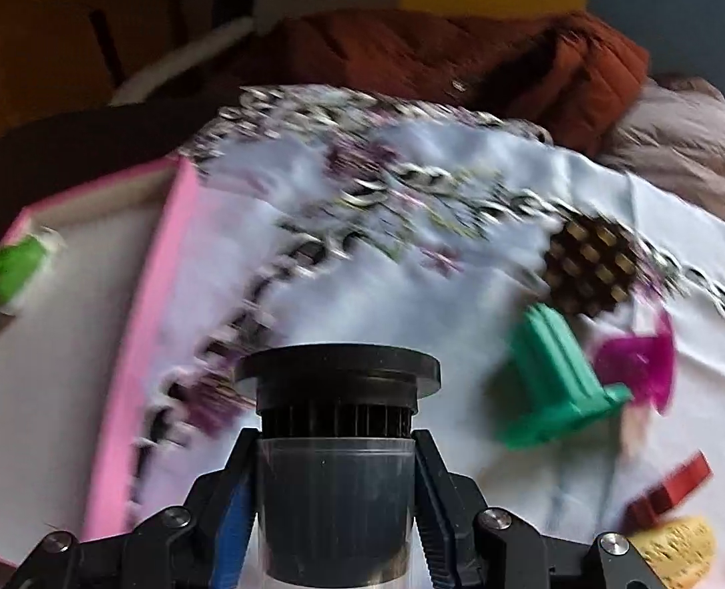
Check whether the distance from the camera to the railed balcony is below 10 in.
I don't see a railed balcony.
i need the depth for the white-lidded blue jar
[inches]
This photo doesn't show any white-lidded blue jar.
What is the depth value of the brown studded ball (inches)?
8.1 in
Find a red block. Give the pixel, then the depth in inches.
(671, 486), 5.3 in
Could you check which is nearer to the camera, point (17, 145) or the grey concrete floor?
There isn't a grey concrete floor in this view.
